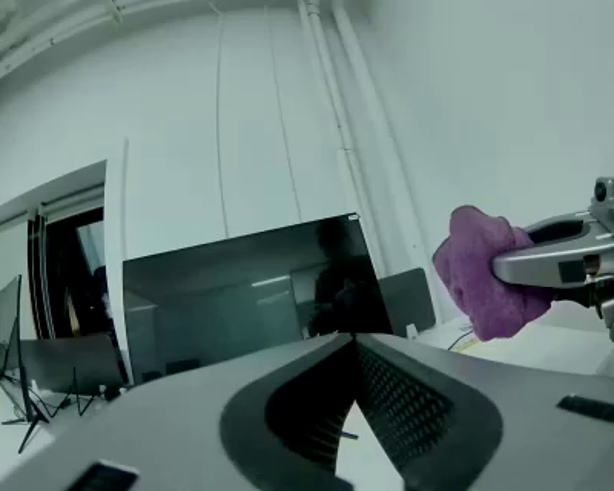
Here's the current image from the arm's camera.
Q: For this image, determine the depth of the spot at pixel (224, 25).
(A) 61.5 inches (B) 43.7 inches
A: B
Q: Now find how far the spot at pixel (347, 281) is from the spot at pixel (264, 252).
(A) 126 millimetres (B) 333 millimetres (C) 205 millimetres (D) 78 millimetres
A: C
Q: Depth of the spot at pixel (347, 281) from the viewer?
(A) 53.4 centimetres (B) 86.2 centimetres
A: A
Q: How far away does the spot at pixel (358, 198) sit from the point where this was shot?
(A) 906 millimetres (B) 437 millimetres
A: A
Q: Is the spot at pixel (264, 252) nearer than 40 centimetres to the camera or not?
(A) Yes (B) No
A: B
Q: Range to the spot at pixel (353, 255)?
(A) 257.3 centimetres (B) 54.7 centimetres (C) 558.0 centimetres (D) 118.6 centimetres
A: B
